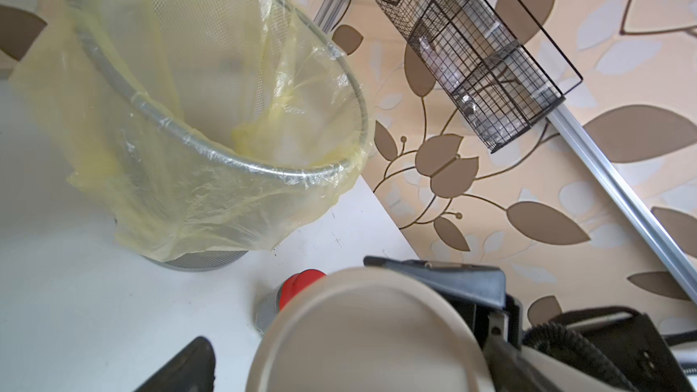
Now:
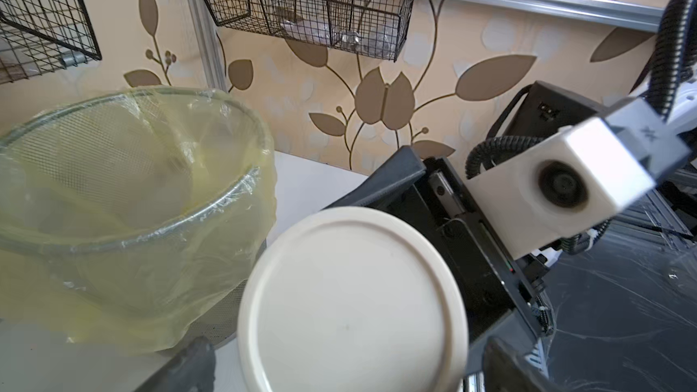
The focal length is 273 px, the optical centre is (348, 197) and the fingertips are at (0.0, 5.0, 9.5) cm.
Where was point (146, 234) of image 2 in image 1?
[237, 160]
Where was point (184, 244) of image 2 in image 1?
[257, 192]
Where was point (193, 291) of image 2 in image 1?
[218, 227]
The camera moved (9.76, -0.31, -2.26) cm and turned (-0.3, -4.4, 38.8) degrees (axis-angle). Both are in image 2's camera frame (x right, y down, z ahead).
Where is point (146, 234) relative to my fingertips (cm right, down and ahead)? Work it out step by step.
In image 1: (237, 160)
Lens distortion: small
Corrected for the turn = (237, 160) rotated by (0.3, 4.4, -38.8) degrees = (260, 229)
Disparity in x = 260 - 146 = 114 px
Pixels from centre = 260 - 348 = -88 px
Depth = (focal length * move right - pixels from centre * move ahead) / disparity = (273 * 9.76 - (-88) * (-2.26)) / 114 = (2664.48 - 198.88) / 114 = 2465.6 / 114 = 21.6 cm
Right of the camera: about -16.0 cm
Down from the camera: about 2.7 cm
From the fingertips = (right, down, depth) - fingertips = (-16.0, 2.7, 21.6) - (0.0, 5.0, 9.5) = (-16.0, -2.3, 12.1) cm
Is that point where the fingertips would close? no
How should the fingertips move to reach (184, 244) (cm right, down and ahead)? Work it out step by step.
In image 1: (257, 192)
Lens distortion: small
Corrected for the turn = (257, 192) rotated by (0.3, 4.4, -38.8) degrees = (294, 241)
Disparity in x = 294 - 184 = 110 px
Pixels from centre = 294 - 348 = -54 px
Depth = (focal length * move right - pixels from centre * move ahead) / disparity = (273 * 9.76 - (-54) * (-2.26)) / 110 = (2664.48 - 122.04) / 110 = 2542.44 / 110 = 23.1 cm
Right of the camera: about -13.9 cm
Down from the camera: about 3.7 cm
From the fingertips = (right, down, depth) - fingertips = (-13.9, 3.7, 23.1) - (0.0, 5.0, 9.5) = (-13.9, -1.3, 13.6) cm
Is that point where the fingertips would close? no
